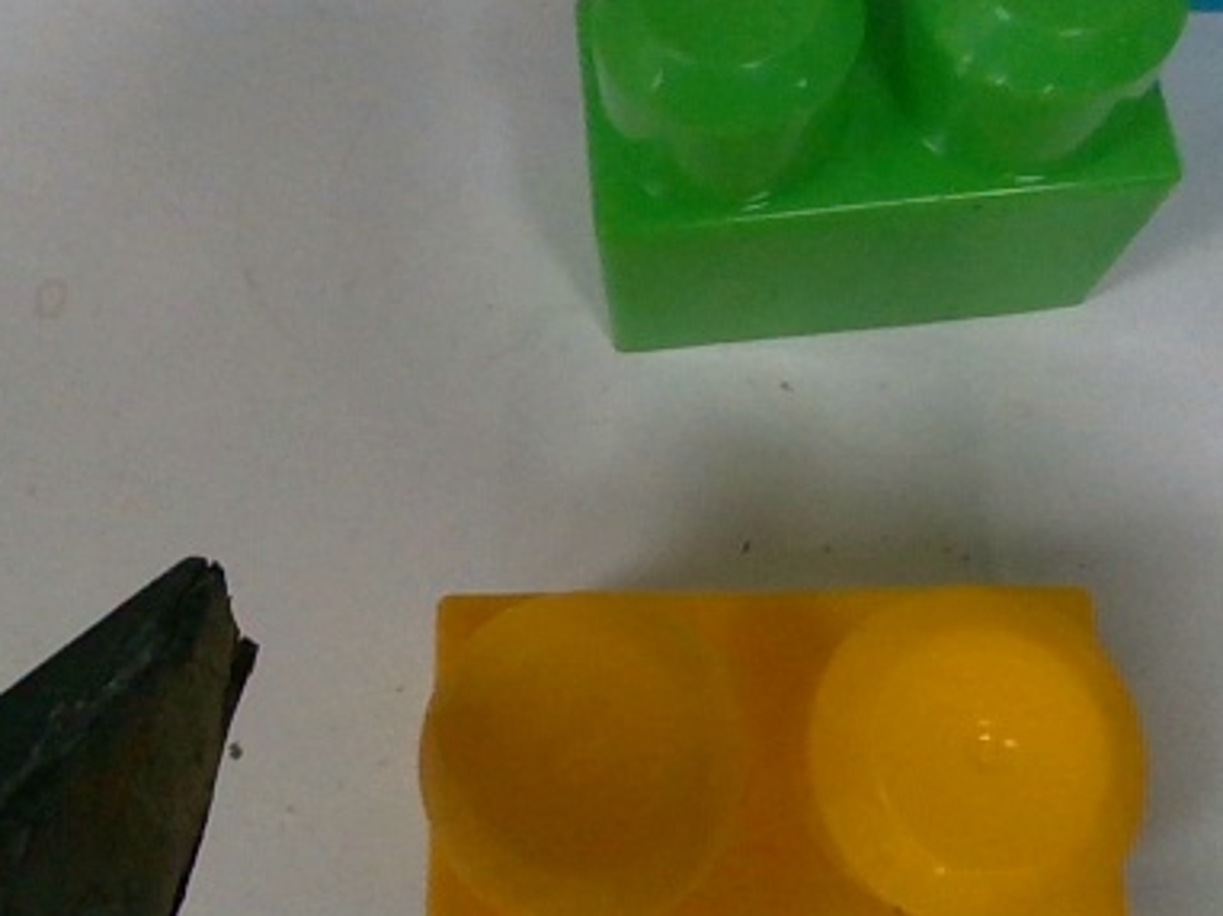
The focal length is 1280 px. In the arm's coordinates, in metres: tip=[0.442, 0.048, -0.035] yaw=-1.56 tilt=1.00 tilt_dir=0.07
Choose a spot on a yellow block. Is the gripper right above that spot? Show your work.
Yellow block: at (769, 770)
Spot straight below the gripper: (745, 657)
Gap right in the picture ≈ 0.002 m
Gap up in the picture ≈ -0.010 m
Picture right, in the arm's axes = (cos(yaw), sin(yaw)) = (cos(-1.56), sin(-1.56)) = (0.011, -1.000)
Picture up, in the arm's axes = (-sin(yaw), cos(yaw)) = (1.000, 0.011)
Move = gap right × picture right + gap up × picture up = 0.002 × (0.011, -1.000) + (-0.010) × (1.000, 0.011) = (-0.010, -0.002) m
Target = tip + move = (0.442, 0.048) + (-0.010, -0.002) = (0.432, 0.046) m
Distance to move = √((-0.010)² + (-0.002)²) = 0.010 m
Lined up (within 0.02 m)? 0.010 < 0.02, so yes
